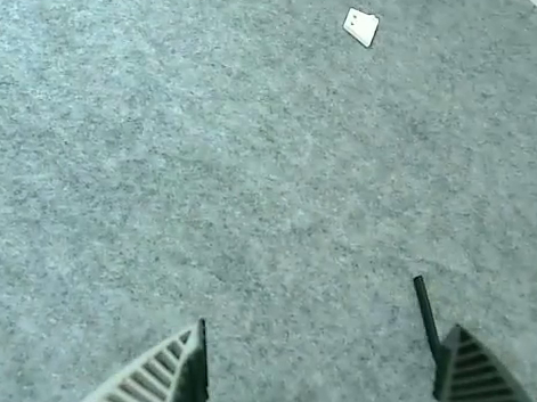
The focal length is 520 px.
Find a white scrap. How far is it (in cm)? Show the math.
Pixel: (360, 26)
Opposite edges: (345, 21), (376, 33)
Apparent span = √((376 − 345)² + (33 − 21)²) = 33 px
Physical span ≈ 1.6 cm
Depth = focal length × physical span / apparent span = 520 × 1.6 / 33 = 25.2 cm
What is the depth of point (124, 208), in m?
0.18
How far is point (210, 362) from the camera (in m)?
0.17
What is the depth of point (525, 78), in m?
0.26
